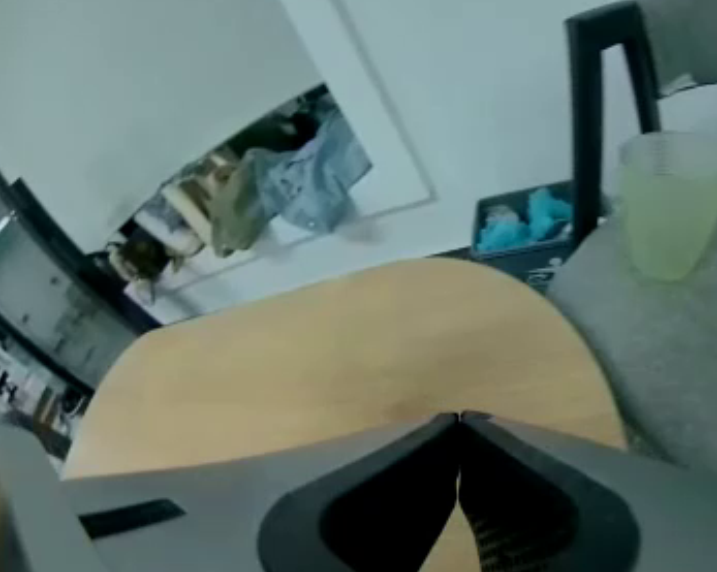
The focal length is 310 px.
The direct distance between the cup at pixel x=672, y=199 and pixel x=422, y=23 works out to 22.1 inches.
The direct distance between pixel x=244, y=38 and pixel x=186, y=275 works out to 34.6 inches.
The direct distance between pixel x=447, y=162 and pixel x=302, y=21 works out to 16.8 inches.
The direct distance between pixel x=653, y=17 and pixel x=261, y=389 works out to 22.1 inches.
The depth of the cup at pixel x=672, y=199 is 4.7 inches.
